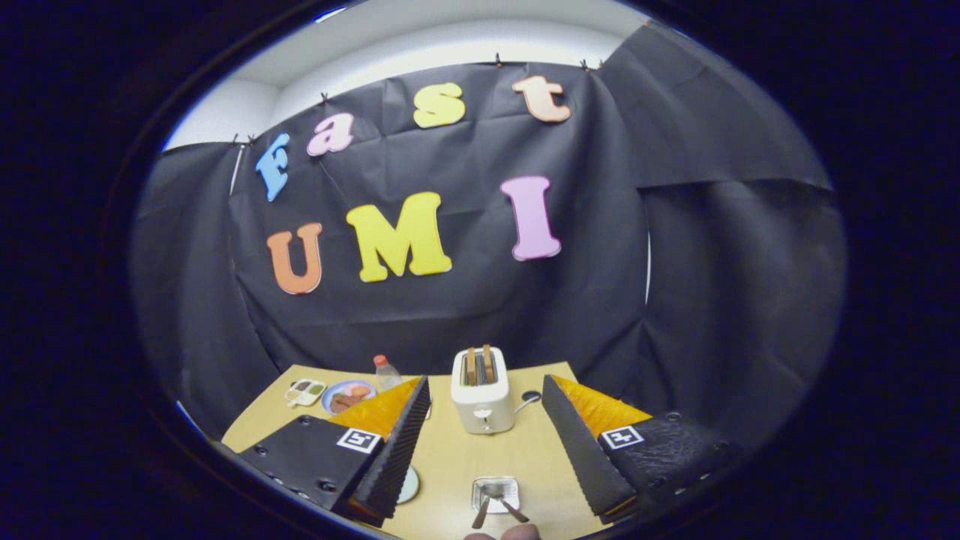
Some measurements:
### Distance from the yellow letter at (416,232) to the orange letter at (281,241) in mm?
625 millimeters

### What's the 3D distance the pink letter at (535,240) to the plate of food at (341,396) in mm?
861 millimeters

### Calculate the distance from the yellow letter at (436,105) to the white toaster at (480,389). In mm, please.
1033 millimeters

